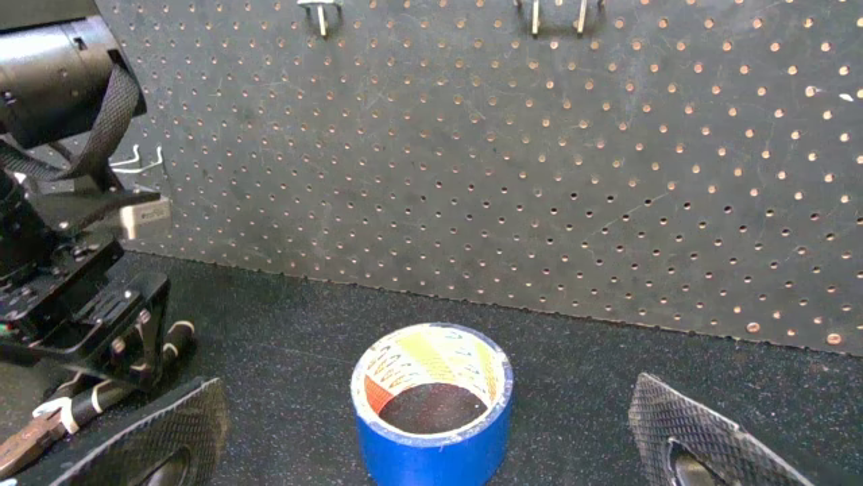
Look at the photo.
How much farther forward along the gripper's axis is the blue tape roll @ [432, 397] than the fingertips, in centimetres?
13.8
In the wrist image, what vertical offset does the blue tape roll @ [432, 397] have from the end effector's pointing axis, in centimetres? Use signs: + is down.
+15.3
